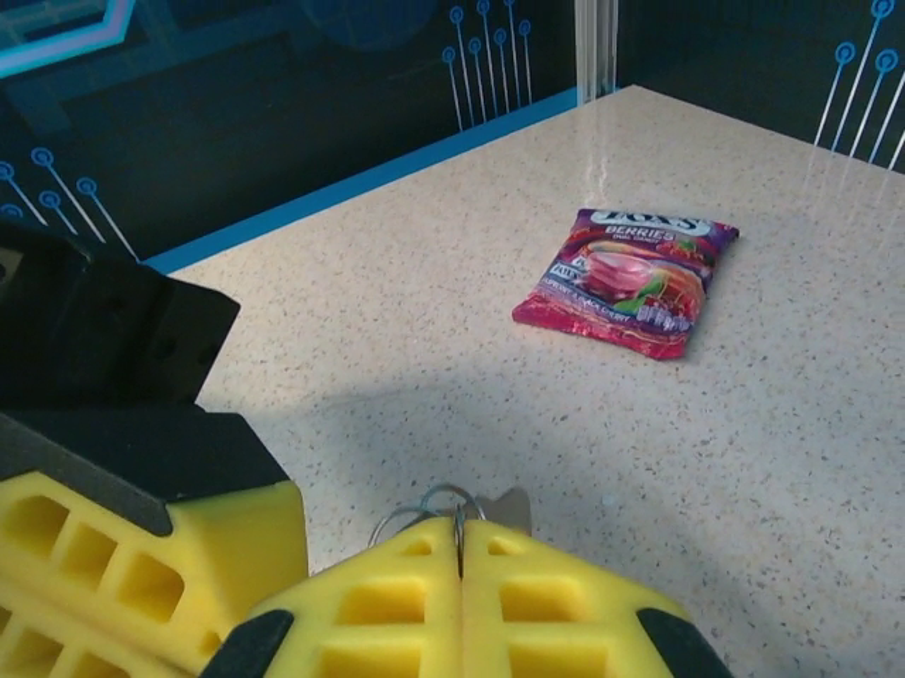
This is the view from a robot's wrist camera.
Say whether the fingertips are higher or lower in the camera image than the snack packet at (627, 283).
The fingertips are lower in the camera image.

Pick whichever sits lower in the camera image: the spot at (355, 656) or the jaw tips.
The spot at (355, 656) is lower in the camera image.

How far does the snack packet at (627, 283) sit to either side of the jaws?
Lining my fingers up with the snack packet at (627, 283) takes a sideways move of 4.9 inches to the right.

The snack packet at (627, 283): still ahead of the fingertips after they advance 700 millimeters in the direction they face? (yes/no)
no

